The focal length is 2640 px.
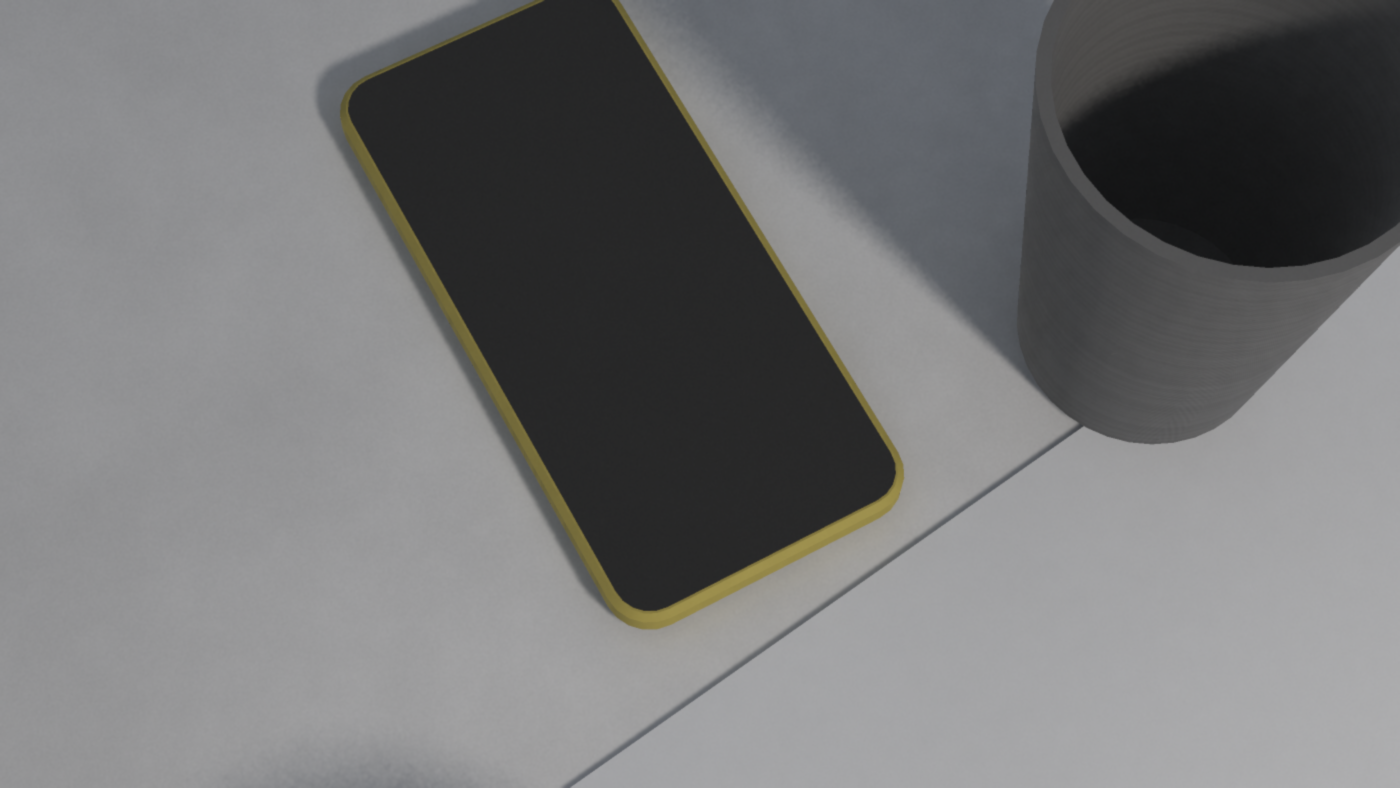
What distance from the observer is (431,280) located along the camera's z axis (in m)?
0.594

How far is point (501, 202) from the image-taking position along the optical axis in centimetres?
60.0

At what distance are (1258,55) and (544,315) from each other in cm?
16.5

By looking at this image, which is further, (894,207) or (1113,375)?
(894,207)

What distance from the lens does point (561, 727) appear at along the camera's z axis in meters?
0.561

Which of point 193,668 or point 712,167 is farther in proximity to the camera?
point 712,167

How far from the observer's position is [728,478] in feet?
1.889

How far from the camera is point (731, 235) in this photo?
0.599m

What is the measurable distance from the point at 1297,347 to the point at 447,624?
0.621ft

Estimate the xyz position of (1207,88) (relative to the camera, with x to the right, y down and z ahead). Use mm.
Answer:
(109, -65, 564)

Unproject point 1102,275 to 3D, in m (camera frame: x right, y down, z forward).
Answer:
(0.078, -0.023, 0.511)

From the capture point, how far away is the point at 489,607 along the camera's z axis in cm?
57.1

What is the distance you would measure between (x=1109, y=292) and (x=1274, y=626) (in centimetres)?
10.2

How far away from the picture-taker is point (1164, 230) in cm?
60.7

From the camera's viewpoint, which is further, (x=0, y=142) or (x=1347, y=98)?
(x=0, y=142)

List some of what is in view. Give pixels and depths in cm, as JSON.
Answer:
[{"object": "phone", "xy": [620, 307], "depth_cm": 59.1}]

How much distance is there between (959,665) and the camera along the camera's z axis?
0.568 metres

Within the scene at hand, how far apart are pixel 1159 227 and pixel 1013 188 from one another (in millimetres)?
35
